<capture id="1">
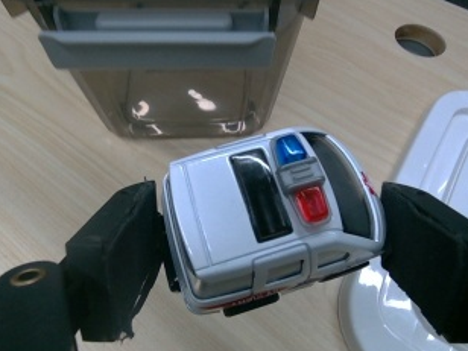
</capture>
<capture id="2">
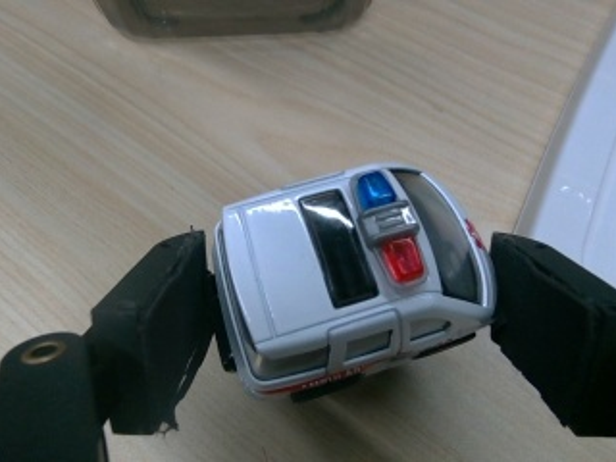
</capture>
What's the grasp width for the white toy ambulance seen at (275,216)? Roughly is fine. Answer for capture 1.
5 cm.
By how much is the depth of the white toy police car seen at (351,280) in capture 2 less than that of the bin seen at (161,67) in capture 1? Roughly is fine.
6 cm.
